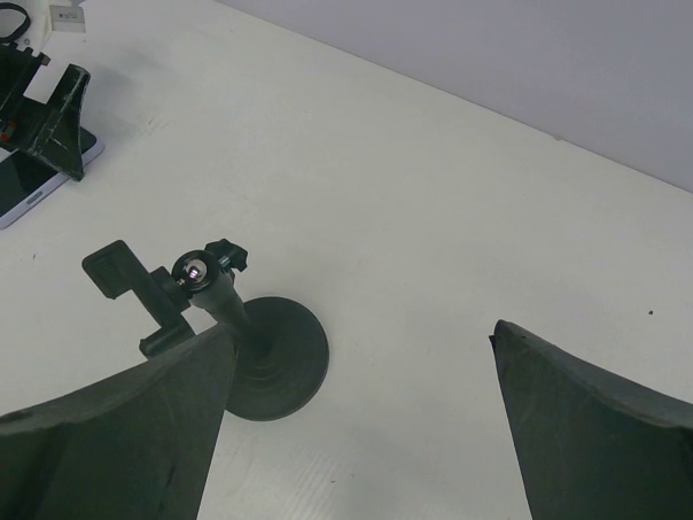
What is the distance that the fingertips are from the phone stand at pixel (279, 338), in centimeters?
26.5 cm
